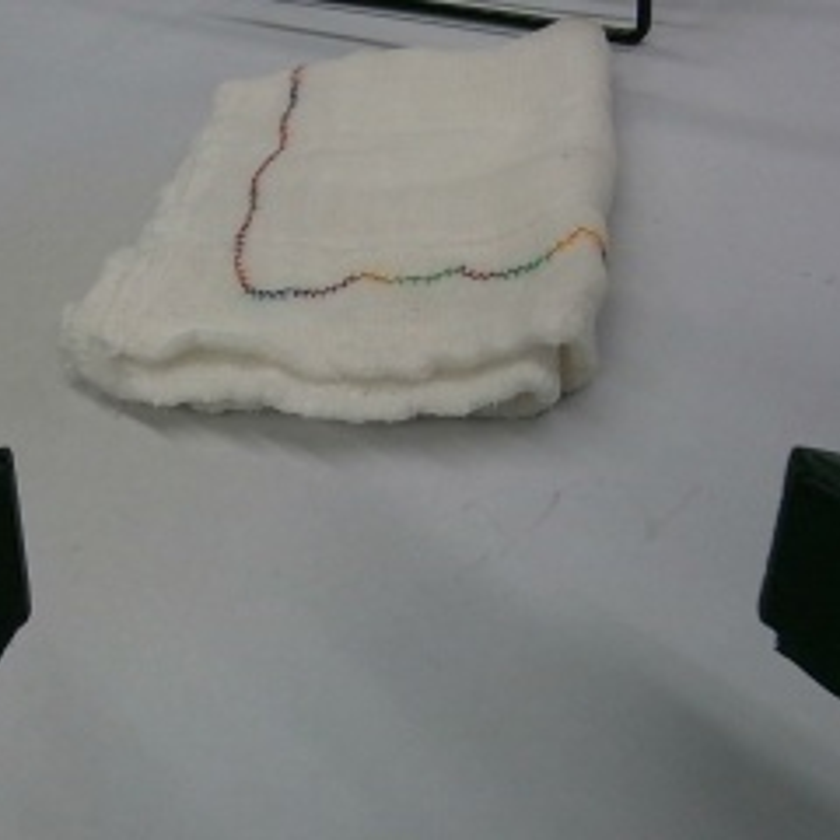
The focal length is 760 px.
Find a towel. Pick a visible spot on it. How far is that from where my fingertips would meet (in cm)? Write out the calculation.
Where the fingertips would meet: at (380, 463), depth ≈ 11.2 cm
Towel: at (355, 278), depth ≈ 18.4 cm
Ahead = object depth - fingertip depth = 18.4 - 11.2 = 7.2 cm
Right of the fingertips ≈ 0.0 cm
Down from the fingertips ≈ -4.1 cm
Total distance = √(ahead² + right² + down²) = √(7.2² + 0.0² + (-4.1)²) = 8.3 cm
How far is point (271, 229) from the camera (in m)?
0.206
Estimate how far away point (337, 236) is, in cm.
19.6
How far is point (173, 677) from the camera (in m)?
0.149
